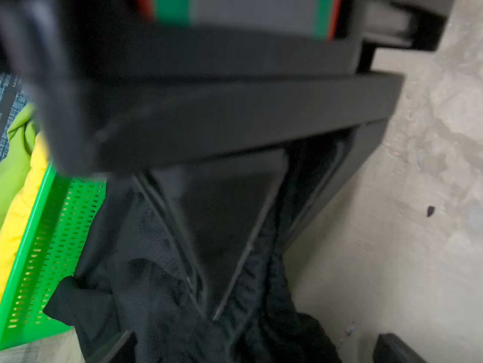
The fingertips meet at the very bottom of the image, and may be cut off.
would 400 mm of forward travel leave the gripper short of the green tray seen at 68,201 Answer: no
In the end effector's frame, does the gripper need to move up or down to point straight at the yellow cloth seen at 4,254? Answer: down
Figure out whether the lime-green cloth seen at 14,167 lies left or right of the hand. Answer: left
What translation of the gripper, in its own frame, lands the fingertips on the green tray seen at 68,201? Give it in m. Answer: 0.246 m left, 0.051 m down, 0.221 m forward
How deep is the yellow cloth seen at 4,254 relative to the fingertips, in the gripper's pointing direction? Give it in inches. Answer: 6.8 in
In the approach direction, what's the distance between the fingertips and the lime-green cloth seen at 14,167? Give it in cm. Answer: 26.0 cm
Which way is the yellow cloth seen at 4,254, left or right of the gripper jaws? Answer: left
